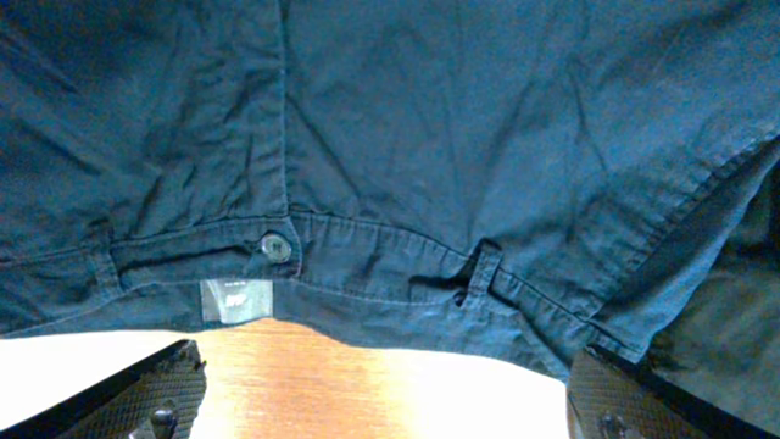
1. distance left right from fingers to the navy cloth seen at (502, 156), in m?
0.060 right
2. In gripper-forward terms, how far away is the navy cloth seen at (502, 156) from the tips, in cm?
13.0
